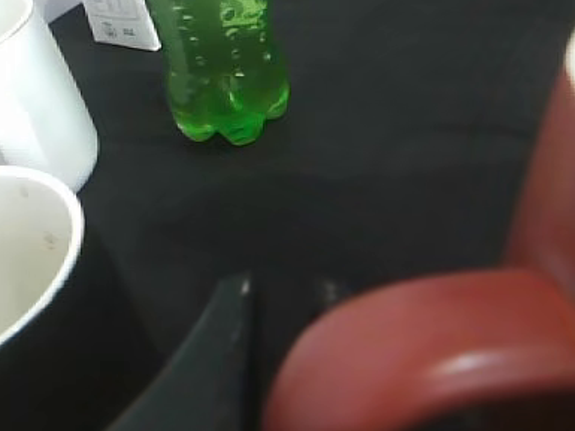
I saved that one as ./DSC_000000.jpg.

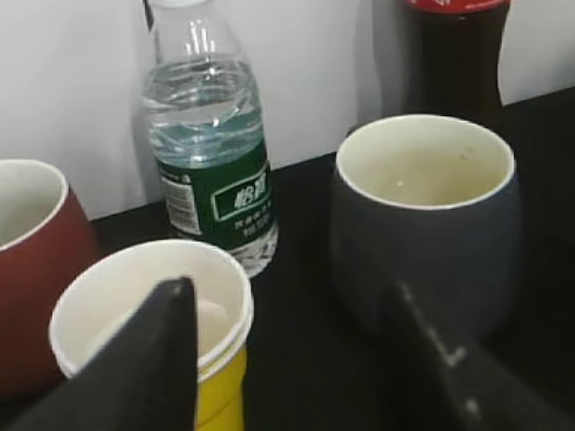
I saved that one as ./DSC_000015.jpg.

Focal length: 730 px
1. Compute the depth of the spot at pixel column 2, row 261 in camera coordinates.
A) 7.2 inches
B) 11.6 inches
B)
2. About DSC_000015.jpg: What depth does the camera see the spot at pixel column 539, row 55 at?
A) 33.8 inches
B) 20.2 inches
B)
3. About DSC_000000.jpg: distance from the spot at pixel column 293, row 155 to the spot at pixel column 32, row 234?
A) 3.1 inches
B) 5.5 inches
B)
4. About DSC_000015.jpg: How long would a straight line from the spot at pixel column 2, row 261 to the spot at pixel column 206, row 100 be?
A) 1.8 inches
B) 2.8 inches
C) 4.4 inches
C)
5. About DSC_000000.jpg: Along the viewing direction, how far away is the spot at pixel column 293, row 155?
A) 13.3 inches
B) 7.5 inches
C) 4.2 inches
A)
